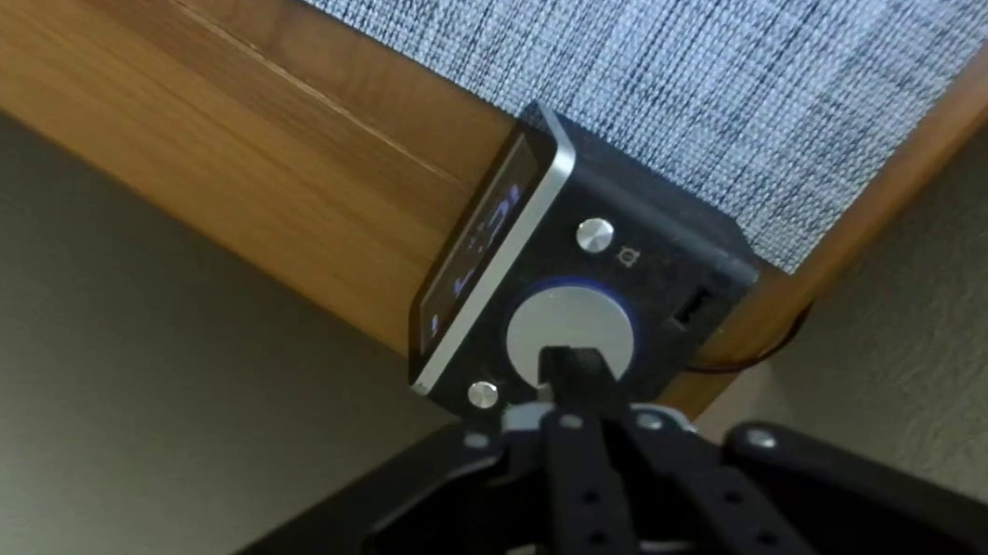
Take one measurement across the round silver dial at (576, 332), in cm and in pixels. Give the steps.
True size ≈ 3.7 cm
Opposite edges: (506, 339), (632, 327)
Size in the image = √((632 - 506)² + (339 - 327)²) = 127 px
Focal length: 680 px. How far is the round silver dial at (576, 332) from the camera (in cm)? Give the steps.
Distance from the camera = focal length · true size / size in the image = 680 · 3.7 / 127 = 19.8 cm
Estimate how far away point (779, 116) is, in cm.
23.1
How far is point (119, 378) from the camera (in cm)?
35.3
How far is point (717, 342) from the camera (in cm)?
26.9
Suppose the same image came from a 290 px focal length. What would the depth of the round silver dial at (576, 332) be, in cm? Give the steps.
Distance from the camera = focal length · true size / size in the image = 290 · 3.7 / 127 = 8.4 cm
